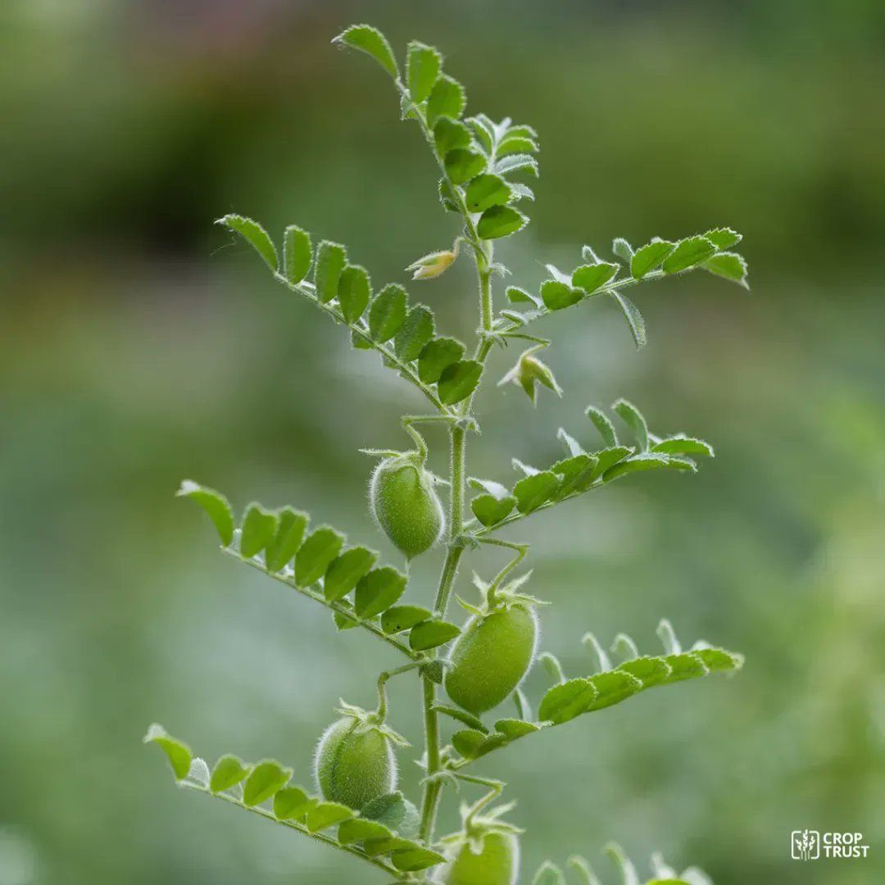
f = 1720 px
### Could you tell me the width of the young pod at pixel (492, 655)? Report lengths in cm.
1.4 centimeters.

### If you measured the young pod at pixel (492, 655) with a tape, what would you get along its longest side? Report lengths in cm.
2.3 centimeters.

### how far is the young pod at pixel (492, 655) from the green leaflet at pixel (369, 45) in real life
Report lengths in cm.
11.1 centimeters.

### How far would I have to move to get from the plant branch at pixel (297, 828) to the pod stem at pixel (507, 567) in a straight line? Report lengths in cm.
6.1 centimeters.

